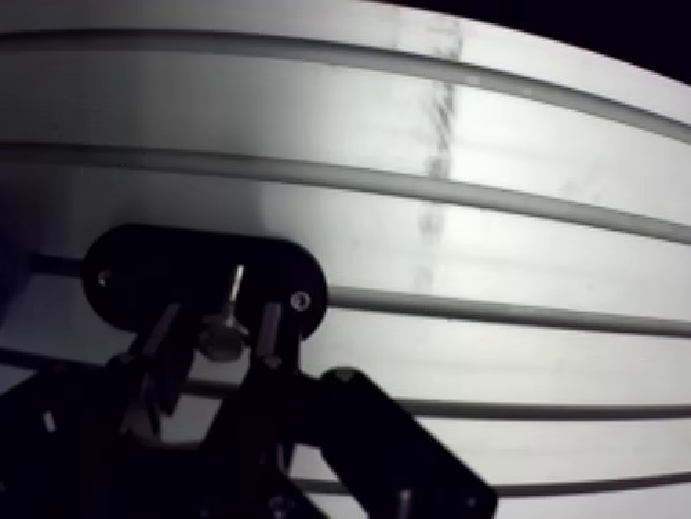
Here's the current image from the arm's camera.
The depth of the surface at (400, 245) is 22.0cm.
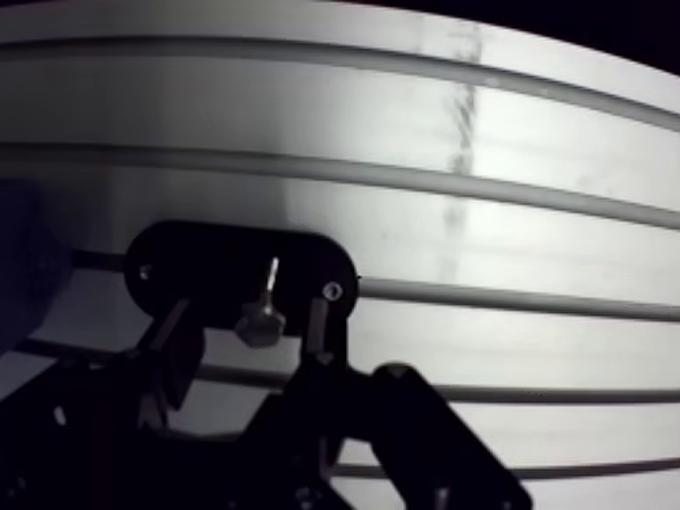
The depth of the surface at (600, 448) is 25.6cm.
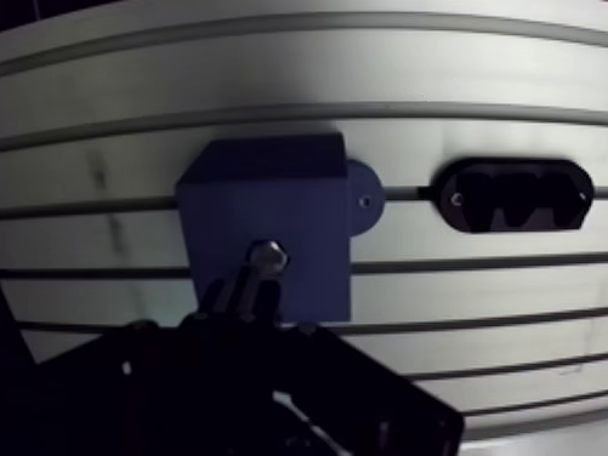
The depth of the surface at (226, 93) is 24.5cm.
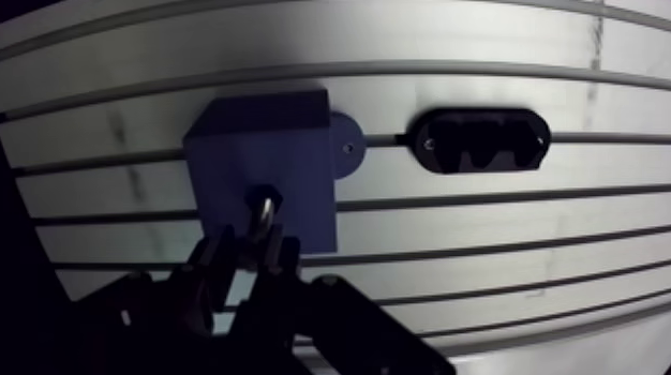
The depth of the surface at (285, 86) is 25.5cm.
